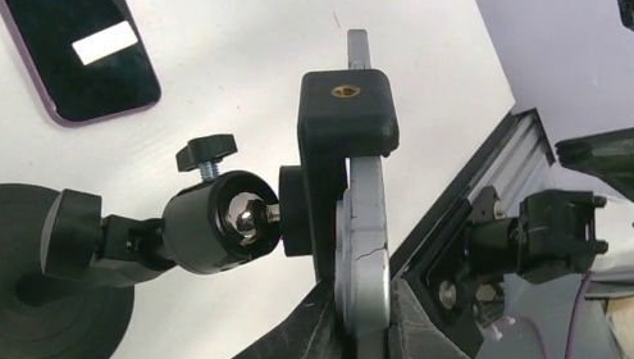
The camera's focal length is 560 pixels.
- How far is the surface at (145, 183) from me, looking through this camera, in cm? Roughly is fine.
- 37 centimetres
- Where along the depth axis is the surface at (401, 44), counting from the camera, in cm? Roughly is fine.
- 61 centimetres
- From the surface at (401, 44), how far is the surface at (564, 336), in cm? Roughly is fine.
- 49 centimetres
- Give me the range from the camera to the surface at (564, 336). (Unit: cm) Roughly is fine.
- 77 centimetres
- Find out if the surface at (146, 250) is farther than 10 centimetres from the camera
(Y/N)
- Y
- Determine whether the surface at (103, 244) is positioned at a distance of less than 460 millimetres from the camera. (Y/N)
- Y
